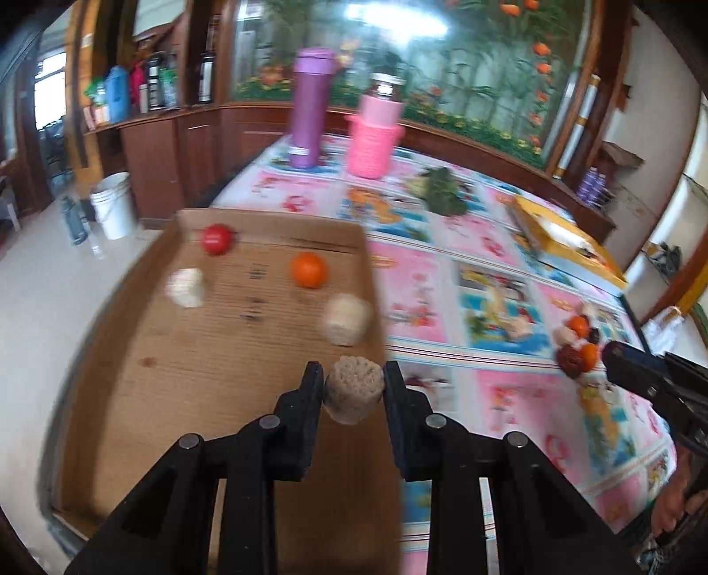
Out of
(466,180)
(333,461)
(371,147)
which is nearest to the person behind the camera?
(333,461)

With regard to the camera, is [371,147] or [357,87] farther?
[357,87]

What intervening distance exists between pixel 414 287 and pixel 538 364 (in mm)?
161

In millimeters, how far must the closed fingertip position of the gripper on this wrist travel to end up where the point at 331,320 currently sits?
64

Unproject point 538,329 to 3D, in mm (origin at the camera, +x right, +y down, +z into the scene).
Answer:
(220, 38, 267)

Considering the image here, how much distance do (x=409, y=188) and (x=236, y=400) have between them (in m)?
0.400

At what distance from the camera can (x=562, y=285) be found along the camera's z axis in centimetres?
34.8

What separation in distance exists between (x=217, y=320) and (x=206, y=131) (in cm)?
136.3

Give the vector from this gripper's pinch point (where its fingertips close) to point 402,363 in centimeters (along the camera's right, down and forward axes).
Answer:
(4.0, 1.8, 8.1)

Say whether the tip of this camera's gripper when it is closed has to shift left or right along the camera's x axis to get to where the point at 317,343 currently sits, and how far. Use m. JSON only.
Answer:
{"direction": "left", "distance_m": 0.027}

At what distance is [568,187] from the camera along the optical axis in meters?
1.174

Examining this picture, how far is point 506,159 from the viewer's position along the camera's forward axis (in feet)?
3.609

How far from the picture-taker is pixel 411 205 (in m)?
0.402

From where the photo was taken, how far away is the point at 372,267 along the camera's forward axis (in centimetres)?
22.5

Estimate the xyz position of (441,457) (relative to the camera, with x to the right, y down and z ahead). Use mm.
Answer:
(25, 45, 64)

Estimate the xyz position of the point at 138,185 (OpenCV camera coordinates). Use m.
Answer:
(-1.258, -0.662, 1.124)

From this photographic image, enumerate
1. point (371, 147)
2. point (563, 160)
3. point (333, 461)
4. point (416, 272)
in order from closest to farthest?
point (333, 461)
point (416, 272)
point (371, 147)
point (563, 160)

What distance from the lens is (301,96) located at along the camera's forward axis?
339mm

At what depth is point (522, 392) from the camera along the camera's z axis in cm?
20.7

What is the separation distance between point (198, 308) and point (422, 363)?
0.638ft

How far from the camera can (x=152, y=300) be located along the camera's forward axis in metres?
0.199

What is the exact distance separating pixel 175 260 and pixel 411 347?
247 mm

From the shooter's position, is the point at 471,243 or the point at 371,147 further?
the point at 371,147

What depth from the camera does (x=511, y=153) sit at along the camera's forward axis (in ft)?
3.690

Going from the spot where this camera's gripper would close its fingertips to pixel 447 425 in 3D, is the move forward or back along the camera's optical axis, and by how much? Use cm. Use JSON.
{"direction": "back", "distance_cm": 5.6}

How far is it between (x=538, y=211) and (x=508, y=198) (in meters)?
0.077

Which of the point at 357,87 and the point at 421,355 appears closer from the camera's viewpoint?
the point at 421,355
